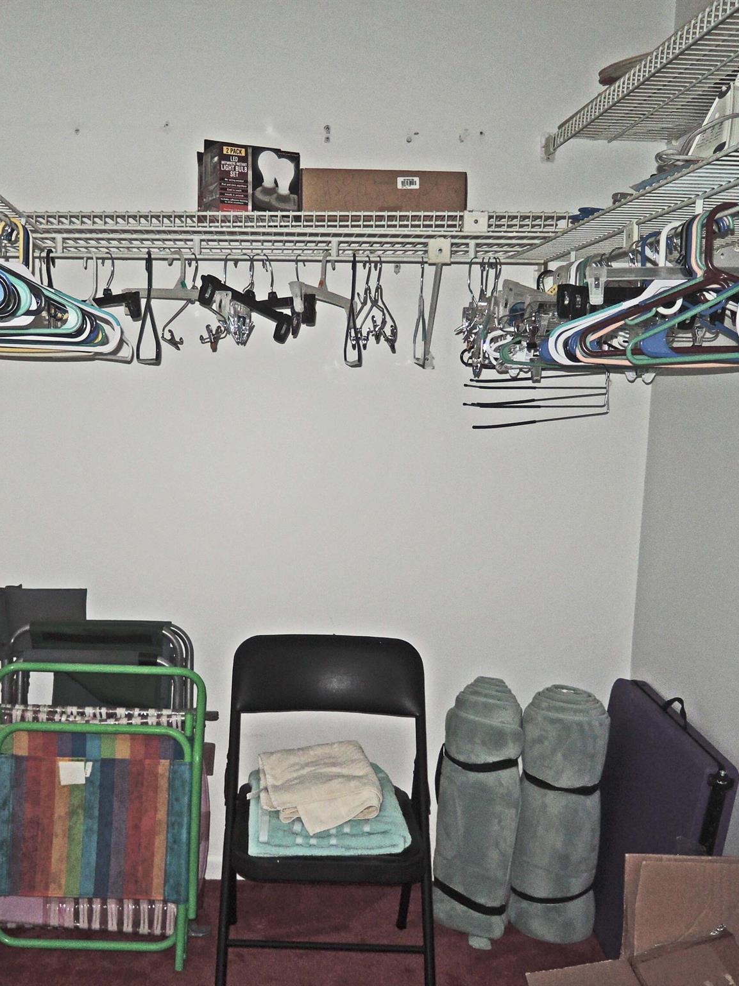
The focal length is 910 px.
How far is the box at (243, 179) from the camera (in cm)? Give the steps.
Edge pixels: (198, 175), (301, 175)
Physical size ~ 23.2 cm
Apparent size = 301 - 198 = 103 px
Depth = focal length * physical size / apparent size = 910 * 23.2 / 103 = 205.0 cm
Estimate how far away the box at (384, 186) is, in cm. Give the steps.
Edge pixels: (302, 188), (467, 190)
Physical size ~ 39.0 cm
Apparent size = sqrt((467 - 302)**2 + (190 - 188)**2) = 165 px
Depth = focal length * physical size / apparent size = 910 * 39.0 / 165 = 215.1 cm
